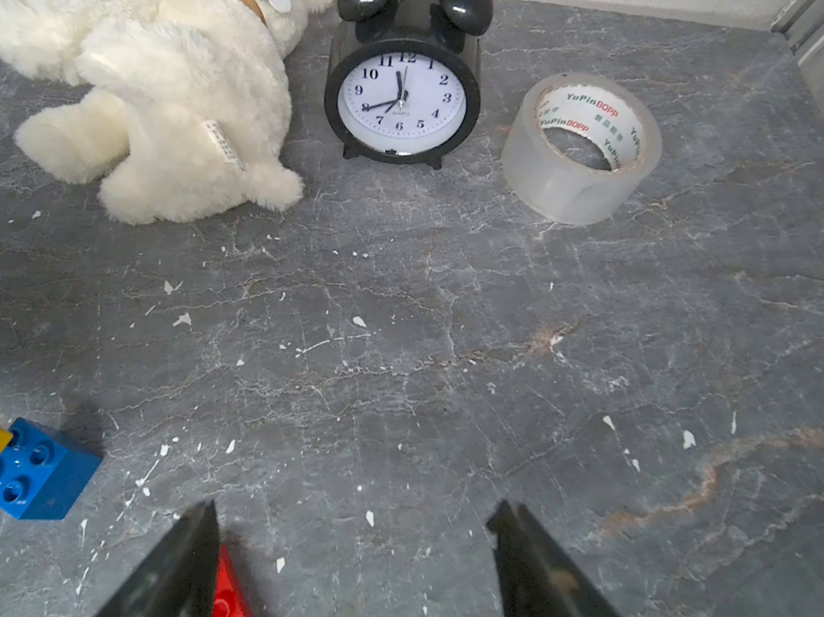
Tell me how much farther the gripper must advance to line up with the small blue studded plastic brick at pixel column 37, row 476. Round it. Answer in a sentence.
The remaining forward travel before the fingers are even with the small blue studded plastic brick at pixel column 37, row 476 is 3in.

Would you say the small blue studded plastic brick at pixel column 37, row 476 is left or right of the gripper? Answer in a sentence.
With the gripper as reference, the small blue studded plastic brick at pixel column 37, row 476 sits to the left.

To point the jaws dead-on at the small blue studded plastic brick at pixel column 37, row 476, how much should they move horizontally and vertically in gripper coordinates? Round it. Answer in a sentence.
The in-plane displacement from the gripper axis to the small blue studded plastic brick at pixel column 37, row 476 amounts to 6in to the left and 3in down.

